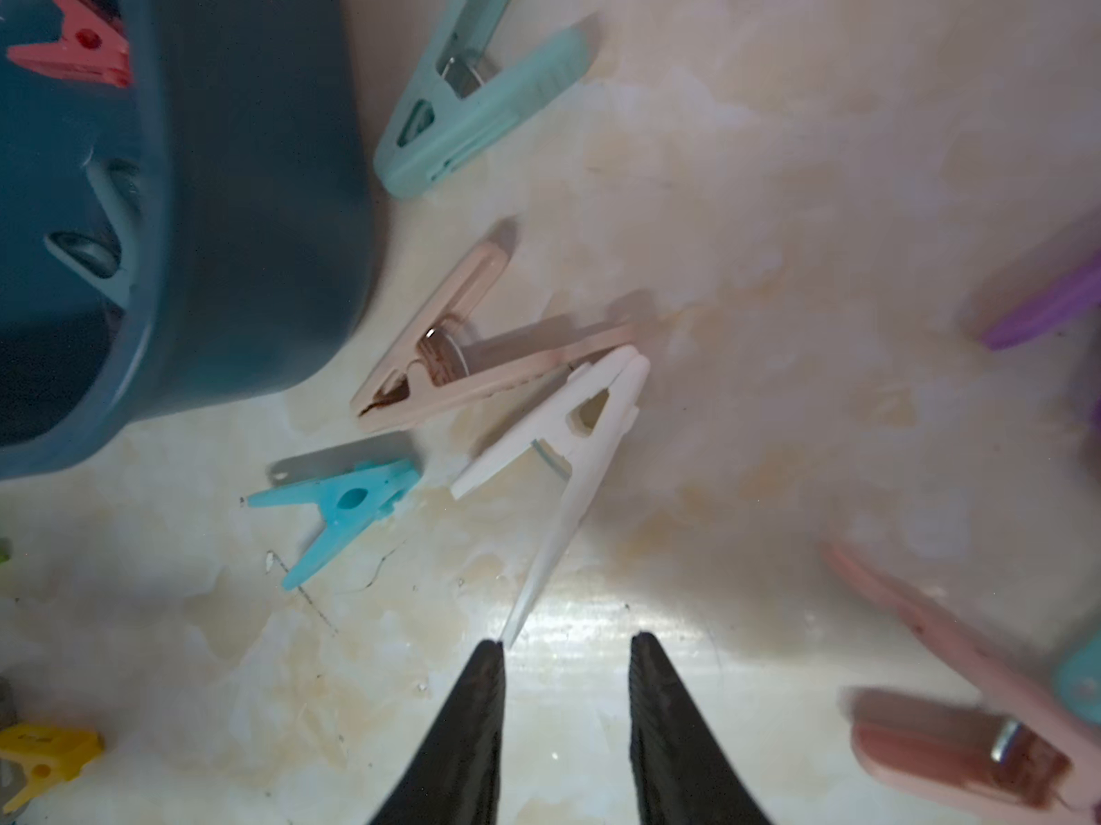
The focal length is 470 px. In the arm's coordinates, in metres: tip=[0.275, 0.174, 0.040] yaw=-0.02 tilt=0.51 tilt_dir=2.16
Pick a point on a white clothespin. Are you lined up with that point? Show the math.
White clothespin: at (566, 432)
Spot straight below the gripper: (609, 596)
Offset right in the image ≈ -0.011 m
Offset up in the image ≈ 0.042 m
Image right, in the arm's axes = (cos(yaw), sin(yaw)) = (cos(-0.02), sin(-0.02)) = (1.000, -0.020)
Image up, in the arm's axes = (-sin(yaw), cos(yaw)) = (0.020, 1.000)
Move = offset right × image right + offset up × image up = -0.011 × (1.000, -0.020) + 0.042 × (0.020, 1.000) = (-0.010, 0.042) m
Goal = tip + move = (0.275, 0.174) + (-0.010, 0.042) = (0.265, 0.216) m
Distance to move = √((-0.010)² + 0.042²) = 0.043 m
Lined up (within 0.02 m)? 0.043 ≥ 0.02, so no
